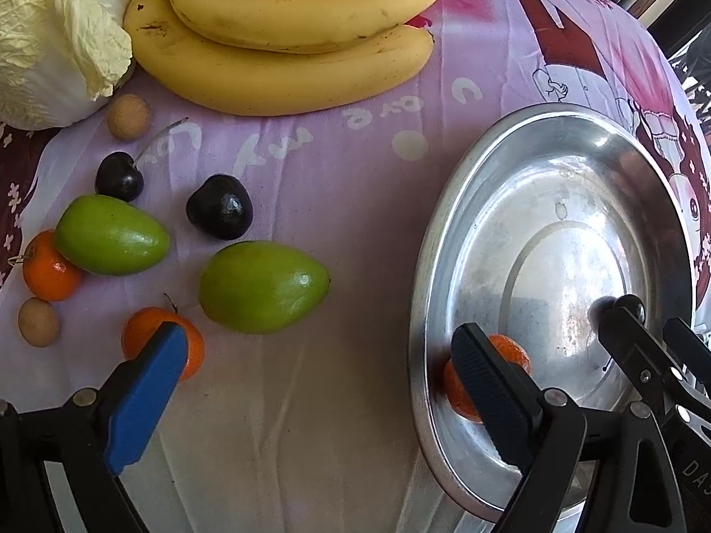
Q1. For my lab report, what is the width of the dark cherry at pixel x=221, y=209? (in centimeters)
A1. 2.8 cm

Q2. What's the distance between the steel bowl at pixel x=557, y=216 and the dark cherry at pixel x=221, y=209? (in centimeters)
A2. 18.1 cm

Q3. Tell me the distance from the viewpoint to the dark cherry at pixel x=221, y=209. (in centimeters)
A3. 14.4 cm

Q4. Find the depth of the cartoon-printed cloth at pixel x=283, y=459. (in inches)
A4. 5.3 in

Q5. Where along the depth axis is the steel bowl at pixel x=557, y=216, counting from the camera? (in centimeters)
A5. 16.4 cm

